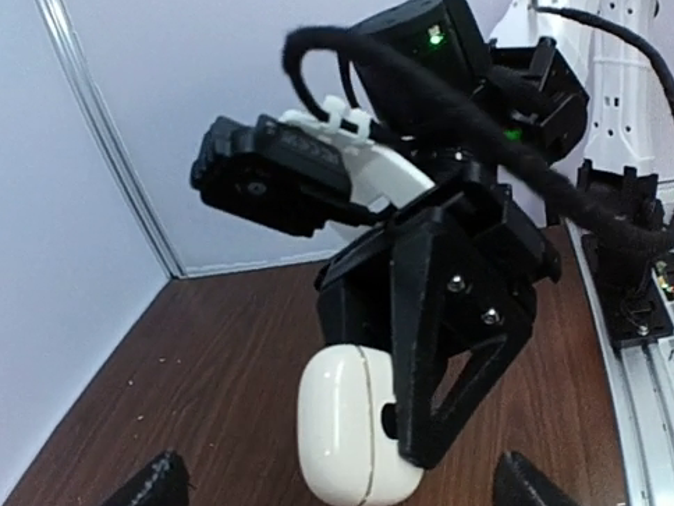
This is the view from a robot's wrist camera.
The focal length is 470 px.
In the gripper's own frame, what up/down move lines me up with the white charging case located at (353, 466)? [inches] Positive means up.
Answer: -1.0
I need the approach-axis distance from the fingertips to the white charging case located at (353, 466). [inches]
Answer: 0.9
